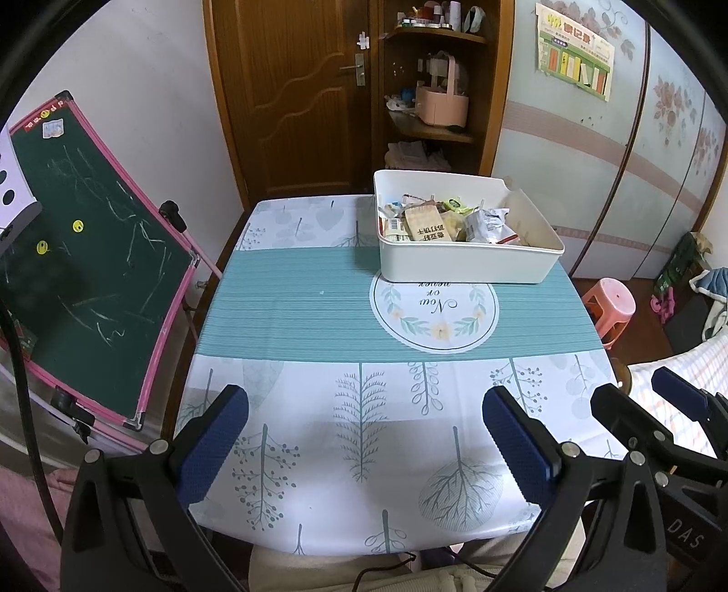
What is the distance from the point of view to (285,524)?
228 mm

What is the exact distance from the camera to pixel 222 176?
1.34 m

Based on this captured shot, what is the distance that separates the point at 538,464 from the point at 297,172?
1.78 metres

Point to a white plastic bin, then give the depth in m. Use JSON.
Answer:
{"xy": [468, 267], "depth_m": 0.403}

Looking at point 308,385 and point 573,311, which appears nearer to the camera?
point 308,385

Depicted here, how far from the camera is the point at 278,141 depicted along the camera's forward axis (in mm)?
1373

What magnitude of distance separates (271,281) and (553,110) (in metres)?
1.13

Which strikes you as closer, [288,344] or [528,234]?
[288,344]

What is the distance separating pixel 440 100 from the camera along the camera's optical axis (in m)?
0.83

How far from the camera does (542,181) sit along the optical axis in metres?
0.92

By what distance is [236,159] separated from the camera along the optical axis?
1.42m

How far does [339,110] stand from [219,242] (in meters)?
0.99

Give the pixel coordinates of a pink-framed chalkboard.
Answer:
(86, 254)

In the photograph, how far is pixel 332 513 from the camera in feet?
0.79

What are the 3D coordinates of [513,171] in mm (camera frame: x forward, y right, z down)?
(902, 604, -546)

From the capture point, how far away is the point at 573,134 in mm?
716

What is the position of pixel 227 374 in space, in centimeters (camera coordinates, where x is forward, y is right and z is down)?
(34.6, -18.5, 8.9)

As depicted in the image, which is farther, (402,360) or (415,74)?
(415,74)

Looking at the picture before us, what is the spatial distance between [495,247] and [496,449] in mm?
274

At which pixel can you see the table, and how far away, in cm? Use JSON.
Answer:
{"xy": [296, 310], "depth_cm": 41.2}
